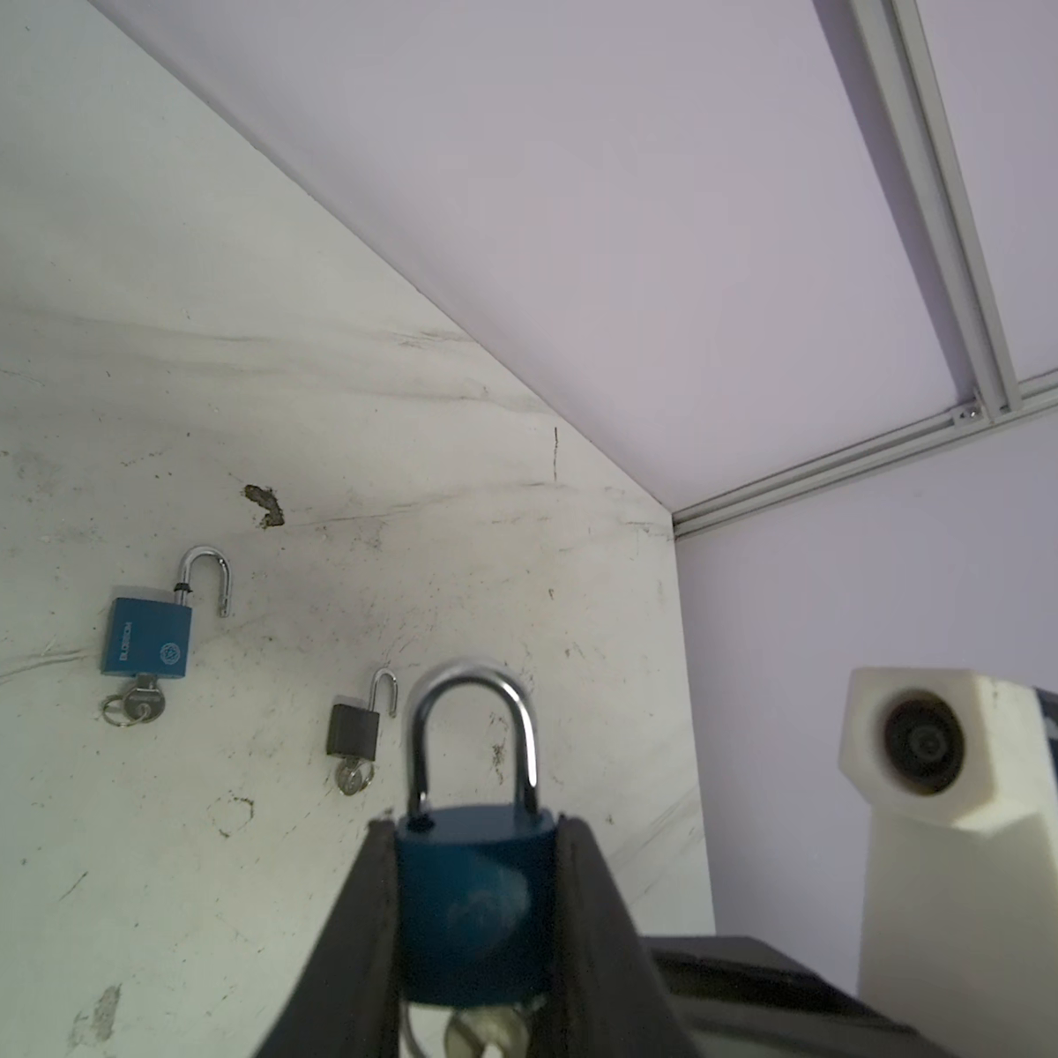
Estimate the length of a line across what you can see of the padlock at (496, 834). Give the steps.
Real span ≈ 2.3 cm
Edge pixels: (397, 834), (555, 834)
Span in pixels = 555 - 397 = 158 px
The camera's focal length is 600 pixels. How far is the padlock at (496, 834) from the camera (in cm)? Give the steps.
Distance from the camera = focal length × real span / span in pixels = 600 × 2.3 / 158 = 8.7 cm
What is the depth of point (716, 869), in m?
0.712
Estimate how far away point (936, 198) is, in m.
0.471
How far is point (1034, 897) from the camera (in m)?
0.120
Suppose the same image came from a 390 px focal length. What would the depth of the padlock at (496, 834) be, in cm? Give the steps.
Distance from the camera = focal length × real span / span in pixels = 390 × 2.3 / 158 = 5.7 cm
